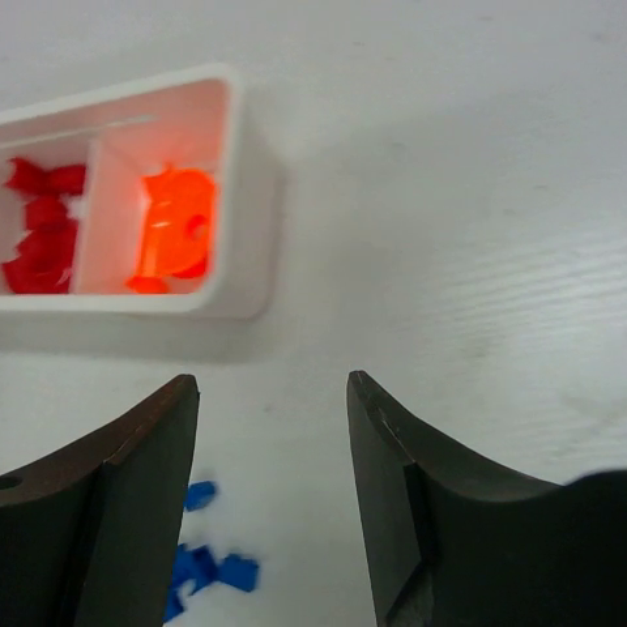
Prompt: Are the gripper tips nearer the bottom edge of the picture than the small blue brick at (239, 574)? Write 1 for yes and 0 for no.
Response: 0

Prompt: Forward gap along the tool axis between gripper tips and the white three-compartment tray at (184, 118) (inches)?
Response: 5.2 in

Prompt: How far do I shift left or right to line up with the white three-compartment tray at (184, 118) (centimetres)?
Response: left by 4.0 cm

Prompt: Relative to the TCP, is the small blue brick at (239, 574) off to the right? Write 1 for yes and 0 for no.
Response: 0

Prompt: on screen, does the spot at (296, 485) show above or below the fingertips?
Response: below

